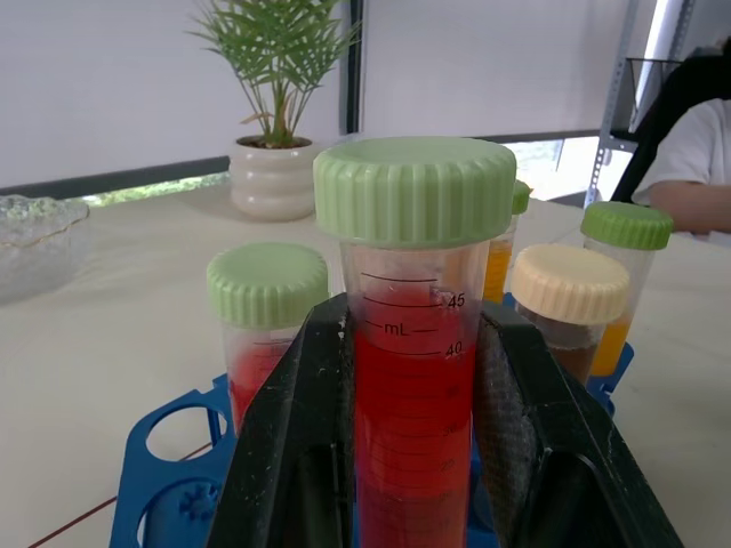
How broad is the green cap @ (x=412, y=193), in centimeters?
Close to 3.0 centimetres.
